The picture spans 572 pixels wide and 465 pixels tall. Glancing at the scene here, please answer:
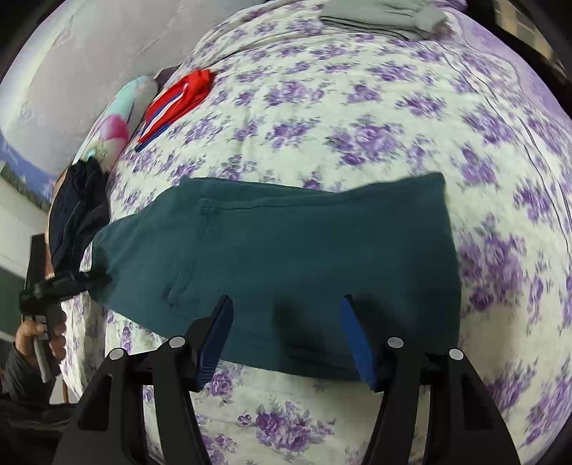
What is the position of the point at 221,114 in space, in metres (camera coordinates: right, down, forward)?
(-0.107, -0.211, 0.306)

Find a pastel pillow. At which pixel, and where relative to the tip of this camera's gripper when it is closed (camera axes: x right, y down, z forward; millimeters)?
(118, 118), offset (-486, -395, 287)

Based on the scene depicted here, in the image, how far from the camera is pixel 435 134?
0.159 m

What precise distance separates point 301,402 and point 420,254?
0.128 metres

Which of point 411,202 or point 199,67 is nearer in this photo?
point 411,202

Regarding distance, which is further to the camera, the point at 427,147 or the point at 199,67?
the point at 199,67

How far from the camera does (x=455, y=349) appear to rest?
0.059 meters

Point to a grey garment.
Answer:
(386, 18)

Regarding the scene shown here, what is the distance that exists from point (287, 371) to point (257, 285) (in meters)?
0.067

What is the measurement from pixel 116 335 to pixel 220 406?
201mm

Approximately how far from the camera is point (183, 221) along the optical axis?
21.8cm

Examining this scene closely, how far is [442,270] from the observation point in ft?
0.387

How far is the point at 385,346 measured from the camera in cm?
7.0

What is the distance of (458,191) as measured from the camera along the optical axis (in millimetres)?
135

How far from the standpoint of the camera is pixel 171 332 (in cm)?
17.9

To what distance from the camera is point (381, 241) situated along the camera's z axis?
0.458 feet

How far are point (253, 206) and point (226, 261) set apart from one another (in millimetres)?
54

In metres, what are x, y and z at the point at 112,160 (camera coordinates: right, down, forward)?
(-0.460, -0.217, 0.413)

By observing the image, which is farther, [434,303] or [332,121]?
[332,121]
